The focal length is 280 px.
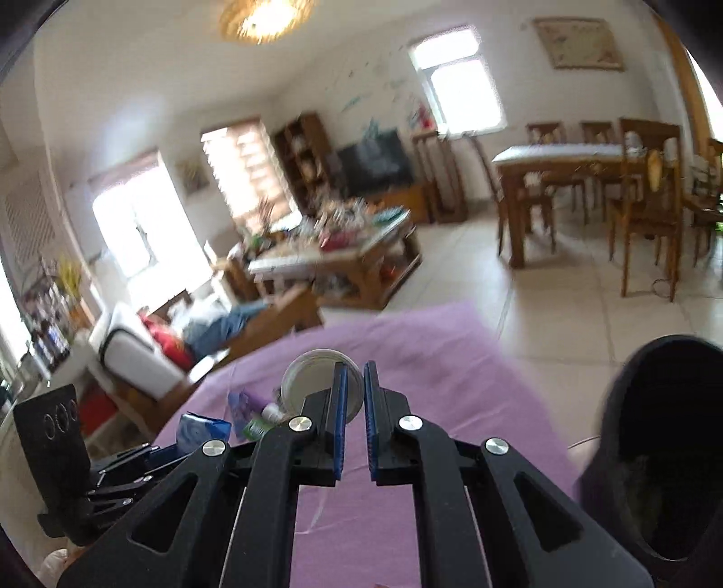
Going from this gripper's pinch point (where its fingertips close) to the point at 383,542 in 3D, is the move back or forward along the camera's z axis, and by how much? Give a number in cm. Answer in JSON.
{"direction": "forward", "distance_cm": 3.9}

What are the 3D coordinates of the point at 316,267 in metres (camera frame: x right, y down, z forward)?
(-0.314, -0.279, 2.145)

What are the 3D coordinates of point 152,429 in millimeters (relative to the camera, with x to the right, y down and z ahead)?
(-735, 452, 727)

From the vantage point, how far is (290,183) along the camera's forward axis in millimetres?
4485

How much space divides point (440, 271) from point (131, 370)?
2208 millimetres

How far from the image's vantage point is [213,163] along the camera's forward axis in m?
3.455

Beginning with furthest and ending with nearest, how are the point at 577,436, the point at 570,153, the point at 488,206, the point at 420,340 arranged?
1. the point at 488,206
2. the point at 570,153
3. the point at 577,436
4. the point at 420,340

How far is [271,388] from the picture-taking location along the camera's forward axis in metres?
0.408

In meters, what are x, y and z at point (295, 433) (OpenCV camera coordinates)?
(-0.018, 0.038, 0.073)

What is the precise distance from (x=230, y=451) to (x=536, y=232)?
287.3 centimetres

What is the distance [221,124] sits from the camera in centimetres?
339.5

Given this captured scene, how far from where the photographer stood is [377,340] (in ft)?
1.395

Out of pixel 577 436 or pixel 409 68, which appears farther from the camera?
pixel 409 68

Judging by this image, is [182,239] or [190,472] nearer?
[190,472]

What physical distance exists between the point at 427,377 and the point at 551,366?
1127 mm

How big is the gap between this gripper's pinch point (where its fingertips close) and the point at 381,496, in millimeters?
164

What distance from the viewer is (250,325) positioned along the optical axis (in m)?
1.088

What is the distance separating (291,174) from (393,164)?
199.9cm

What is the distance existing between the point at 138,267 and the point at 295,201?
2893 millimetres

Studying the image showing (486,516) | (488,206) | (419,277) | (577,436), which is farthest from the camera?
(488,206)

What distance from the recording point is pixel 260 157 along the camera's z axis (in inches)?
161.30

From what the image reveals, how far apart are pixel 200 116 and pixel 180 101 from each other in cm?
64.9

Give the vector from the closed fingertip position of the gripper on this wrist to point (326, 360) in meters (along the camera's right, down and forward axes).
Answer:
(-0.015, -0.012, -0.010)

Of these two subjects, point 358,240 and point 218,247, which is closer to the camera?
point 358,240

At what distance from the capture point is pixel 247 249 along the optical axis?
345.8 cm

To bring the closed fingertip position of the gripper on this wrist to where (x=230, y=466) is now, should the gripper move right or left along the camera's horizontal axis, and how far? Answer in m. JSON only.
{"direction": "left", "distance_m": 0.036}

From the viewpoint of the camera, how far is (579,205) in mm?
2219
